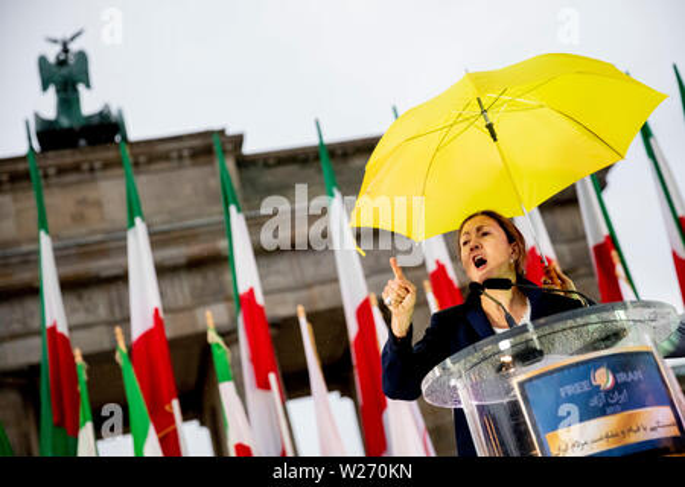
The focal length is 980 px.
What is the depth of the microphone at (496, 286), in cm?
452.7
